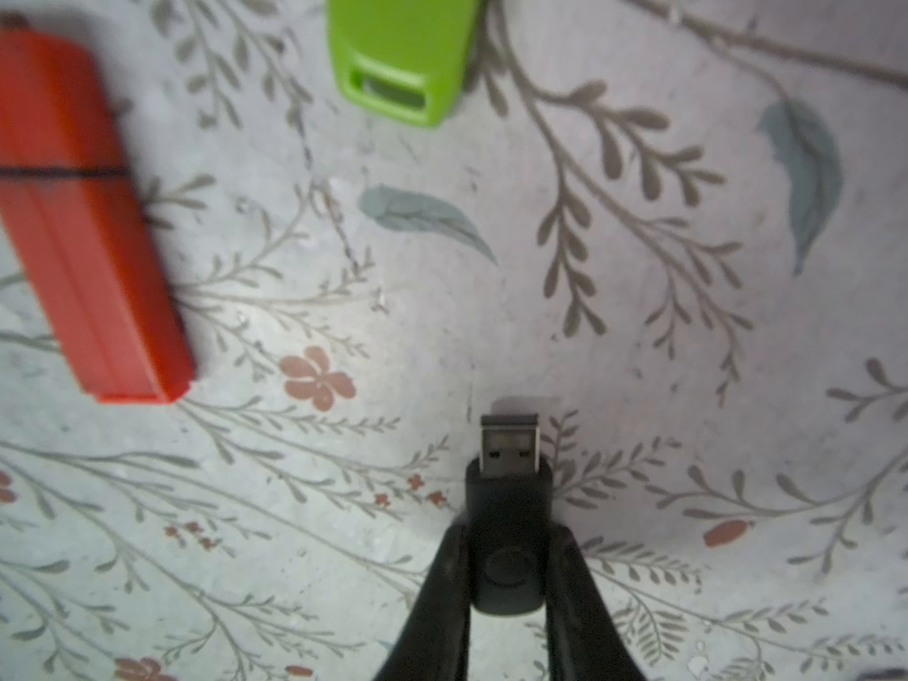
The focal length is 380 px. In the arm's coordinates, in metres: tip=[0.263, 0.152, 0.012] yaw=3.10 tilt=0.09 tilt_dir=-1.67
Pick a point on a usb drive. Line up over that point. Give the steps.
Usb drive: pixel (508, 500)
Going straight down, the gripper lands at: (510, 550)
Gap right in the image ≈ -0.001 m
Gap up in the image ≈ 0.019 m
Image right, in the arm's axes = (cos(yaw), sin(yaw)) = (cos(3.10), sin(3.10)) = (-0.999, 0.042)
Image up, in the arm's axes = (-sin(yaw), cos(yaw)) = (-0.042, -0.999)
Move = gap right × image right + gap up × image up = -0.001 × (-0.999, 0.042) + 0.019 × (-0.042, -0.999) = (0.000, -0.019) m
Goal = tip + move = (0.263, 0.152) + (0.000, -0.019) = (0.263, 0.133) m
Length of the move = √(0.000² + (-0.019)²) = 0.019 m
Already lined up (within 0.02 m)? 0.019 < 0.02, so yes
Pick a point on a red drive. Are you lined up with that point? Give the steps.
Red drive: pixel (74, 217)
Going straight down, the gripper lands at: (510, 550)
Gap right in the image ≈ -0.068 m
Gap up in the image ≈ 0.075 m
Image right, in the arm's axes = (cos(yaw), sin(yaw)) = (cos(3.10), sin(3.10)) = (-0.999, 0.042)
Image up, in the arm's axes = (-sin(yaw), cos(yaw)) = (-0.042, -0.999)
Move = gap right × image right + gap up × image up = -0.068 × (-0.999, 0.042) + 0.075 × (-0.042, -0.999) = (0.065, -0.078) m
Goal = tip + move = (0.263, 0.152) + (0.065, -0.078) = (0.328, 0.074) m
Length of the move = √(0.065² + (-0.078)²) = 0.102 m
Lined up (within 0.02 m)? 0.102 ≥ 0.02, so no
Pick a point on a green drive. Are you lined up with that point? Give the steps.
Green drive: pixel (403, 58)
Going straight down, the gripper lands at: (510, 550)
Gap right in the image ≈ -0.016 m
Gap up in the image ≈ 0.095 m
Image right, in the arm's axes = (cos(yaw), sin(yaw)) = (cos(3.10), sin(3.10)) = (-0.999, 0.042)
Image up, in the arm's axes = (-sin(yaw), cos(yaw)) = (-0.042, -0.999)
Move = gap right × image right + gap up × image up = -0.016 × (-0.999, 0.042) + 0.095 × (-0.042, -0.999) = (0.012, -0.096) m
Goal = tip + move = (0.263, 0.152) + (0.012, -0.096) = (0.275, 0.056) m
Length of the move = √(0.012² + (-0.096)²) = 0.097 m
Lined up (within 0.02 m)? 0.097 ≥ 0.02, so no
